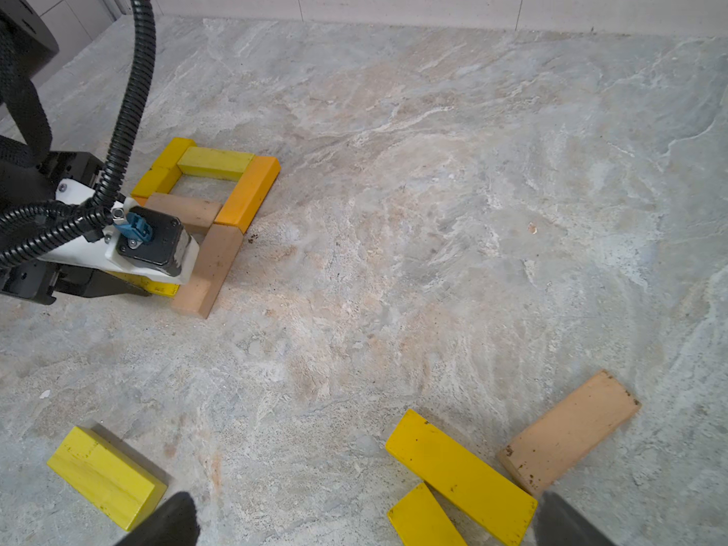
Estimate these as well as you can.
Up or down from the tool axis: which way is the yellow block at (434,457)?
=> Down.
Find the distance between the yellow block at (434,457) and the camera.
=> 222 mm.
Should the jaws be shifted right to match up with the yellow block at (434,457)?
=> Yep.
